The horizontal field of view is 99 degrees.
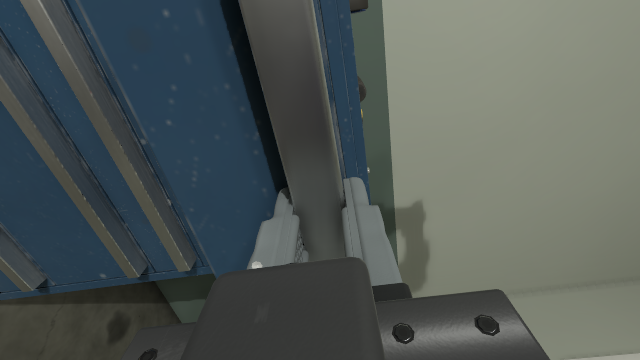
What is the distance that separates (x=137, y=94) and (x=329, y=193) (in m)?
0.108

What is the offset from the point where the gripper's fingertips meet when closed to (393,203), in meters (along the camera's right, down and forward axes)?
(0.278, 0.076, 0.900)

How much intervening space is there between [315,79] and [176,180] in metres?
0.109

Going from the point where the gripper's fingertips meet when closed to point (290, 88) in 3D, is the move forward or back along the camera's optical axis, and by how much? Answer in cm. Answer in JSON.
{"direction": "back", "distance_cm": 5.3}

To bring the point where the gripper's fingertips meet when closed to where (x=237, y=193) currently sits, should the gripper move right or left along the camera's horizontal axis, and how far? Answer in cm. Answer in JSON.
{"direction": "left", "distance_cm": 5.2}

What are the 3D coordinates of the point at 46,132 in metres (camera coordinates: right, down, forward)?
(-0.415, -0.072, 0.421)

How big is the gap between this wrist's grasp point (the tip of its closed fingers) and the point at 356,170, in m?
0.324

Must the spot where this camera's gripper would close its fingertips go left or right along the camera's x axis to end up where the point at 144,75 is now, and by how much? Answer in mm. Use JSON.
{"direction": "left", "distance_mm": 88}

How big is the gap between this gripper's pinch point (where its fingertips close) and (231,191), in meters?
0.056

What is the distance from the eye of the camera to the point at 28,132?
0.411 m

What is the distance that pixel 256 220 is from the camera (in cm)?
17.6

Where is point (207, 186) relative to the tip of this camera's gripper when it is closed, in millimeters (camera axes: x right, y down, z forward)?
(-69, -9, 7)

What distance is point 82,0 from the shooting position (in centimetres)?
12.0

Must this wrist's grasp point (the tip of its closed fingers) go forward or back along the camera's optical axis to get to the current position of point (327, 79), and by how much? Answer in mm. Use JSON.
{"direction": "back", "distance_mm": 22}

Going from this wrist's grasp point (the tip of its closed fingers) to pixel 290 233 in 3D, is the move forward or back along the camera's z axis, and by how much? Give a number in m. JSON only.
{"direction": "back", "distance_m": 0.041}

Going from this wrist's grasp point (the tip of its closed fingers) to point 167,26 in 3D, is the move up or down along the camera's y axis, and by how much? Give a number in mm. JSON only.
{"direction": "up", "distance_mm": 82}

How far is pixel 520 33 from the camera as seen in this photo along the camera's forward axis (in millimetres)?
781

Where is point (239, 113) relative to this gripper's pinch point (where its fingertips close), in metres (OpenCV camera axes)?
(-0.044, -0.048, -0.014)

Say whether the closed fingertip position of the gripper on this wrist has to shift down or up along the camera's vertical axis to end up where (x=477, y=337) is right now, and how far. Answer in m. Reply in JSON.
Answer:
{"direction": "down", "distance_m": 0.020}

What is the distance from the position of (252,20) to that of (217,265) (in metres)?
0.160
